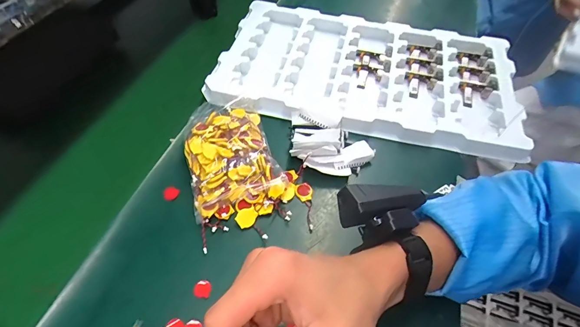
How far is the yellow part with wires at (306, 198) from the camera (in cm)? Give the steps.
Endpoints: (296, 185), (313, 229)
Physical size ≈ 5.4 cm
Apparent size = √((313 - 296)² + (229 - 185)²) = 47 px
Focal length ≈ 350 px
Distance = focal length × physical size / apparent size = 350 × 5.4 / 47 = 40.2 cm
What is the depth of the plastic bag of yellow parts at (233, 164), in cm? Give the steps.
Endpoints: (206, 103), (206, 223)
Physical size ≈ 14.3 cm
Apparent size = 223 - 103 = 120 px
Distance = focal length × physical size / apparent size = 350 × 14.3 / 120 = 41.7 cm
